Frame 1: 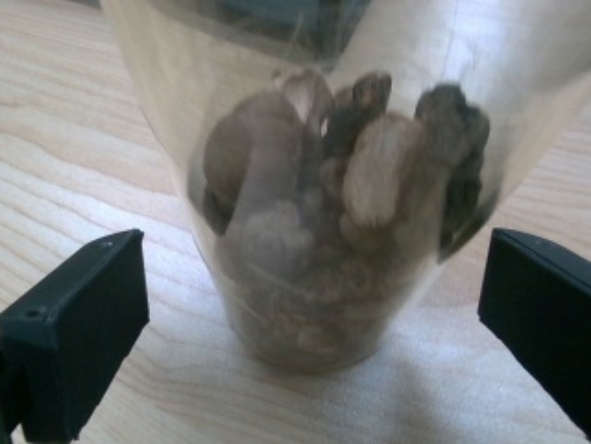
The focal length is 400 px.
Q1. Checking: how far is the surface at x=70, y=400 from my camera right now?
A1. 2.5 inches

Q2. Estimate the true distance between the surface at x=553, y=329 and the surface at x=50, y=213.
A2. 6.5 inches

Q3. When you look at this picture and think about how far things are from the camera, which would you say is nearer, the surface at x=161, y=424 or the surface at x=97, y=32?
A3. the surface at x=161, y=424

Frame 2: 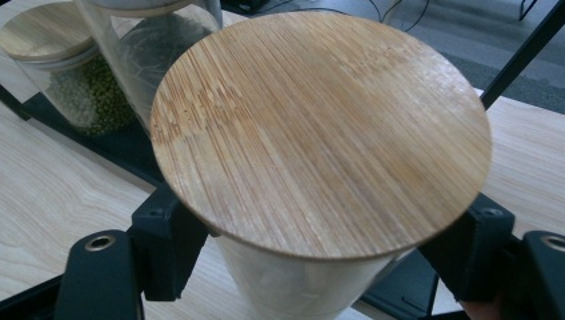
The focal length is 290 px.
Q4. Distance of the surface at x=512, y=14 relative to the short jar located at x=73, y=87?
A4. 82.7 inches

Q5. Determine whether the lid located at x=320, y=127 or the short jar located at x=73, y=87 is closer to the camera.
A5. the lid

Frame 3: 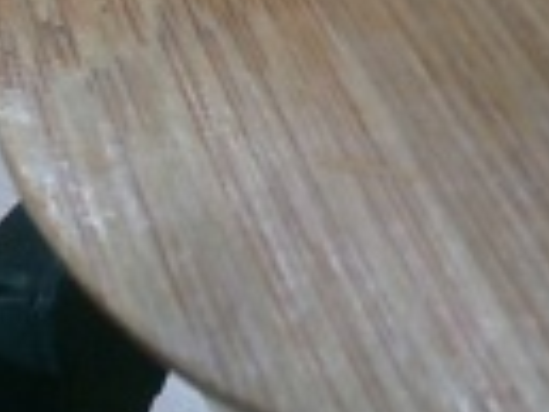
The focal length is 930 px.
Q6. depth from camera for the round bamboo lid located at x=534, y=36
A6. 2.4 inches

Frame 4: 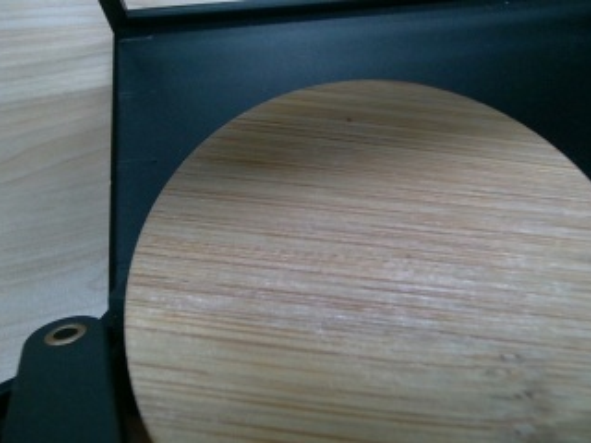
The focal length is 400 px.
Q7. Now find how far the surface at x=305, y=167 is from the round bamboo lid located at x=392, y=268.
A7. 0.9 inches

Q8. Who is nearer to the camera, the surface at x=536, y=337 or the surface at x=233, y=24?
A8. the surface at x=536, y=337

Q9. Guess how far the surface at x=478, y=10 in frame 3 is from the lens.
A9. 2.5 inches

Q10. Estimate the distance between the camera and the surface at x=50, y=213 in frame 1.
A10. 6.0 inches

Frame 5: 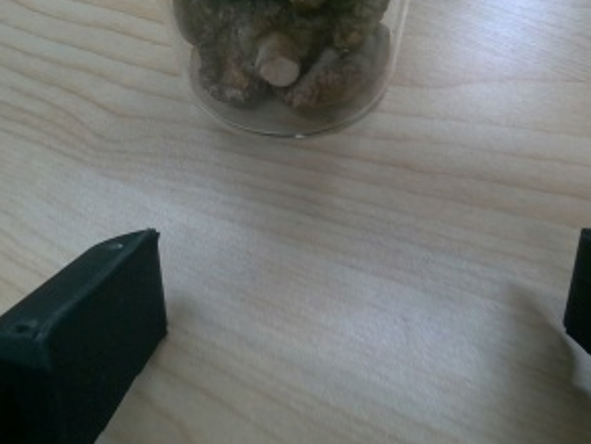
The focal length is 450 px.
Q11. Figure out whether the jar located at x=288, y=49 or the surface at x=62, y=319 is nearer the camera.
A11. the surface at x=62, y=319

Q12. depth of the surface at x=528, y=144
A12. 4.7 inches

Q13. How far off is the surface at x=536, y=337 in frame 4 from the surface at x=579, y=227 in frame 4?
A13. 0.8 inches

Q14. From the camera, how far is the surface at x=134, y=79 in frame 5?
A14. 5.3 inches

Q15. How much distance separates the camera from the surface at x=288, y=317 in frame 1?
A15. 3.7 inches

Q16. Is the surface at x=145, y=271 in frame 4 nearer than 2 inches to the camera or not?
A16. no

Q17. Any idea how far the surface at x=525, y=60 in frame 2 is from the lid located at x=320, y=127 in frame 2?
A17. 9.1 inches

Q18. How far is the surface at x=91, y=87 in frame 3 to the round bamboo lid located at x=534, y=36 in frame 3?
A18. 1.2 inches

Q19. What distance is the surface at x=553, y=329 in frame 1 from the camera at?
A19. 3.0 inches

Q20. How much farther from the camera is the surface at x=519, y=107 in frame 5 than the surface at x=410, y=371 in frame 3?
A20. 2.9 inches

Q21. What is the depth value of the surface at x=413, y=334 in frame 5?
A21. 3.8 inches

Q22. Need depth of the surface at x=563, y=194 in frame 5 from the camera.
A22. 4.4 inches

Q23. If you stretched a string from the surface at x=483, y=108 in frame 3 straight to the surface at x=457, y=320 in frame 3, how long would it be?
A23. 0.6 inches

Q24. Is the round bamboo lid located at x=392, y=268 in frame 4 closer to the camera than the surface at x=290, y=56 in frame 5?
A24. yes

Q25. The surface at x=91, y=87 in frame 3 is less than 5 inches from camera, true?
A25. yes

